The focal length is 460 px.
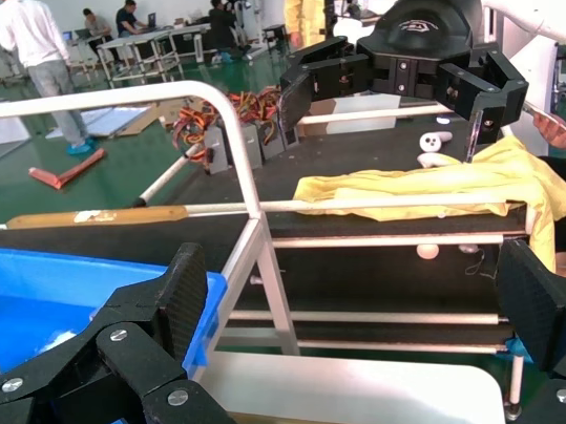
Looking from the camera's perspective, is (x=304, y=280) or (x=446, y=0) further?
(x=304, y=280)

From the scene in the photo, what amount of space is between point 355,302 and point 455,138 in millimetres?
643

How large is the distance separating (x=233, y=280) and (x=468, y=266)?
3.528 ft

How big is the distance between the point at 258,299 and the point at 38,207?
2.945 meters

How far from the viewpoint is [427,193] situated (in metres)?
1.153

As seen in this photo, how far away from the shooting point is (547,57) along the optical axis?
172.4 centimetres

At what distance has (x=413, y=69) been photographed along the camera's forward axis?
310 millimetres

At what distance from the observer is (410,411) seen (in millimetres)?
667

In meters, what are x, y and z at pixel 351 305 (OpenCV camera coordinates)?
(0.215, 0.294, 1.404)

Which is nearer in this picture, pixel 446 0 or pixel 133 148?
pixel 446 0

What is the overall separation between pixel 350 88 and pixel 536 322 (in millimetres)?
238

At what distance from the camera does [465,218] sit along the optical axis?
1107 millimetres

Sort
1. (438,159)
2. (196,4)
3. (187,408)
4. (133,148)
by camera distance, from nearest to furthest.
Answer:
(187,408)
(438,159)
(133,148)
(196,4)

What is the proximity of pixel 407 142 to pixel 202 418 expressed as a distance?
1555 mm

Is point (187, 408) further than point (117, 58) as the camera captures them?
No

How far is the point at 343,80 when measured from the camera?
321 millimetres

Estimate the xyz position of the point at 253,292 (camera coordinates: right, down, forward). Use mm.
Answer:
(-81, 230, 1309)

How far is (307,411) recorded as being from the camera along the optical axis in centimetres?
69.2

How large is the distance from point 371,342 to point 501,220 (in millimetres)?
517

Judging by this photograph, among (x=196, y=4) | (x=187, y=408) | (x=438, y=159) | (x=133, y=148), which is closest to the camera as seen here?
(x=187, y=408)

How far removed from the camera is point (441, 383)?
70.4 centimetres

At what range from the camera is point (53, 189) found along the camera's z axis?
12.740ft

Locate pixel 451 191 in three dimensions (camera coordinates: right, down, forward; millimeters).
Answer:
(431, -52, 1139)
